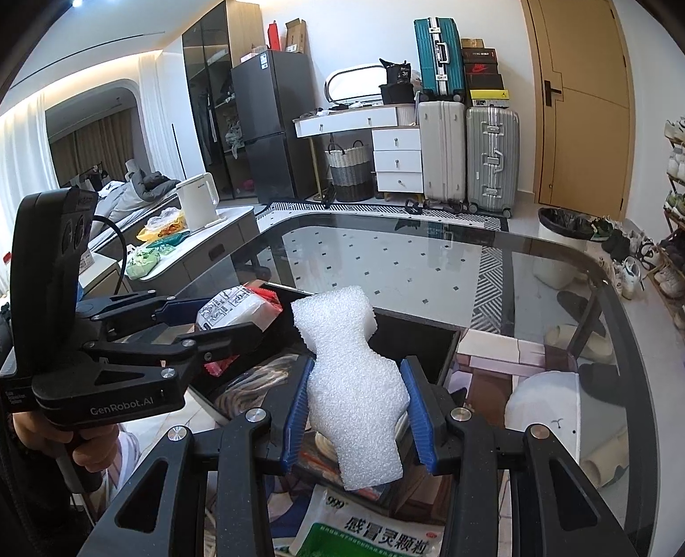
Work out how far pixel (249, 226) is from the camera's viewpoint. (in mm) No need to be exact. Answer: Around 1111mm.
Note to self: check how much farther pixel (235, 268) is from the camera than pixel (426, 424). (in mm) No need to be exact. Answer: Around 405mm.
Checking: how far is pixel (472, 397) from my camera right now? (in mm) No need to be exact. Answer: Around 189mm.
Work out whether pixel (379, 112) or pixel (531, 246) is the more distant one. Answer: Pixel (379, 112).
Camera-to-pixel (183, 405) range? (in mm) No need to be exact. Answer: Around 97mm.
